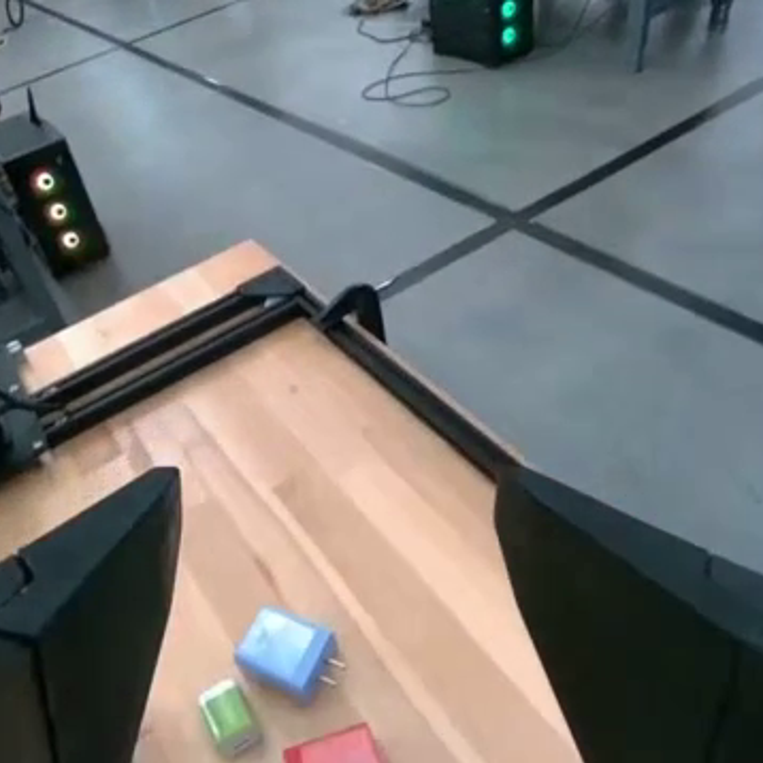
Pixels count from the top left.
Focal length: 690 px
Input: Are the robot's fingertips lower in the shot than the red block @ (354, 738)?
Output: No.
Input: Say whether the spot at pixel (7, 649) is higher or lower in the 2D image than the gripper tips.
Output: The spot at pixel (7, 649) is lower in the 2D image.
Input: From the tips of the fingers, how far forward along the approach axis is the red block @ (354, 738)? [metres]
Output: About 0.218 metres along the axis.
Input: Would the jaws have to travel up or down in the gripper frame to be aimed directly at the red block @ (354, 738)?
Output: You'd move down.
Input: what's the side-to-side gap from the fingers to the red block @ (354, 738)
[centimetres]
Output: From here, 3.3 centimetres right.
